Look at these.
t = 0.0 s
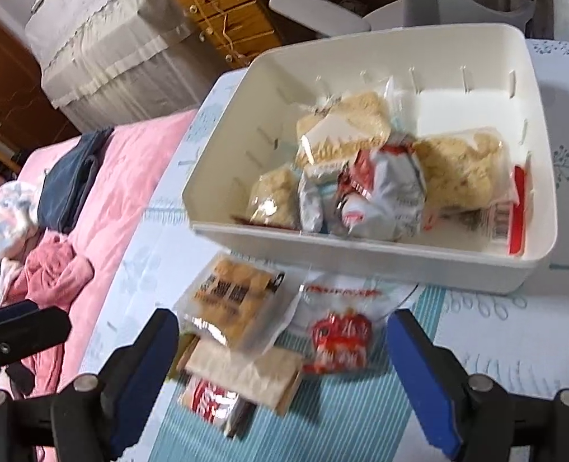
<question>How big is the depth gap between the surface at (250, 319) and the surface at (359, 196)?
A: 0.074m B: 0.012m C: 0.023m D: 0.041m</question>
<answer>D</answer>
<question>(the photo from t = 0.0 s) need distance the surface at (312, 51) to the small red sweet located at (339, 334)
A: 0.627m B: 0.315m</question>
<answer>B</answer>
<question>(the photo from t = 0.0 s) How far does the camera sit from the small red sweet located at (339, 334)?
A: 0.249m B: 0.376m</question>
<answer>A</answer>
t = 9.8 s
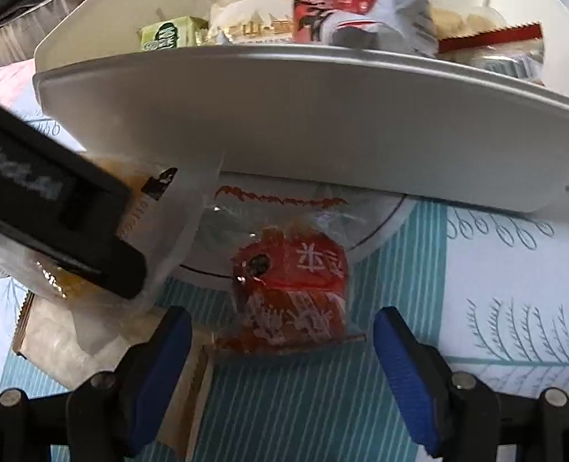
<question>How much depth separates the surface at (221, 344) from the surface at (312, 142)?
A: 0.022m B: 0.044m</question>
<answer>A</answer>
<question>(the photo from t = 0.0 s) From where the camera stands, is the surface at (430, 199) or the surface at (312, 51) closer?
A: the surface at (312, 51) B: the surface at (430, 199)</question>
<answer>B</answer>
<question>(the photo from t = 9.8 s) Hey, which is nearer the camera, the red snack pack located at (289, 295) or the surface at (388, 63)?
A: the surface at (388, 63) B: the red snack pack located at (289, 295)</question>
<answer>A</answer>
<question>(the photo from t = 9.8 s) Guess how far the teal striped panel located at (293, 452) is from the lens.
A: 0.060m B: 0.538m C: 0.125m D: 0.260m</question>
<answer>C</answer>
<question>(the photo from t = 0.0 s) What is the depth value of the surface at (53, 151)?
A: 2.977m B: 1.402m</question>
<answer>B</answer>
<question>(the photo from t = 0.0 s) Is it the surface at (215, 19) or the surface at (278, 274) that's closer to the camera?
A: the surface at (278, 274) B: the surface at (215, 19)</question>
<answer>A</answer>
